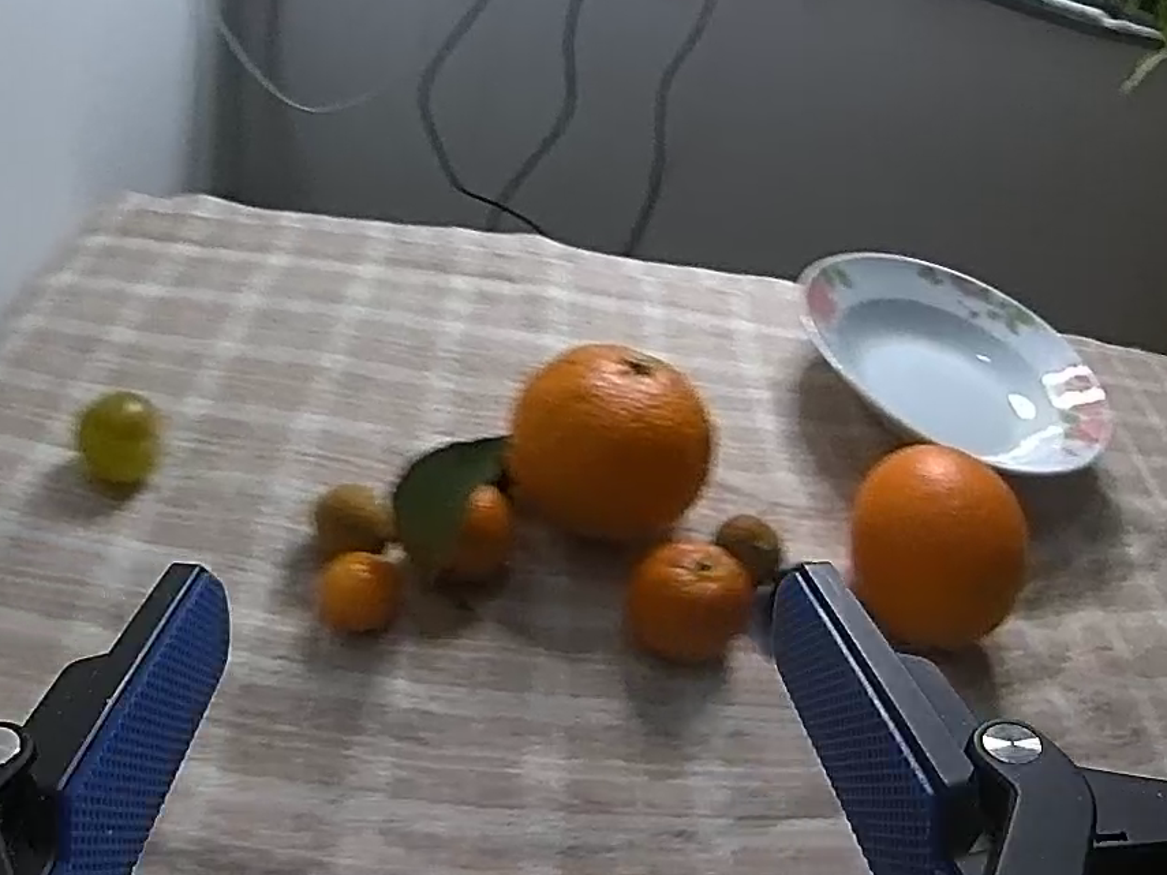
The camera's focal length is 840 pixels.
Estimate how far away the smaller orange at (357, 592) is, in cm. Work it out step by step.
True size ≈ 2.6 cm
Opposite edges: (317, 592), (400, 592)
Apparent size = 400 − 317 = 83 px
Distance = focal length × true size / apparent size = 840 × 2.6 / 83 = 26.3 cm
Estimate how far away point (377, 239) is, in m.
0.447
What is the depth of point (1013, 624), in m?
0.277
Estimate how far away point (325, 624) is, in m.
0.251
